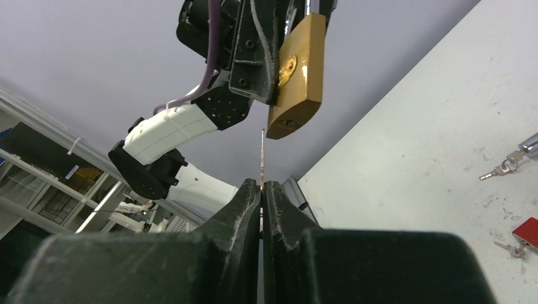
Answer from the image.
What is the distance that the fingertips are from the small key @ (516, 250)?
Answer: approx. 389 mm
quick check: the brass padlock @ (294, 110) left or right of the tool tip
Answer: right
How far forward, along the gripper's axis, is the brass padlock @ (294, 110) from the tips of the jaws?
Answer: approx. 27 mm
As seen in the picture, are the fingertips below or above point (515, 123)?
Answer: below
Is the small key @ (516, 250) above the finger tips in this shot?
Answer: no
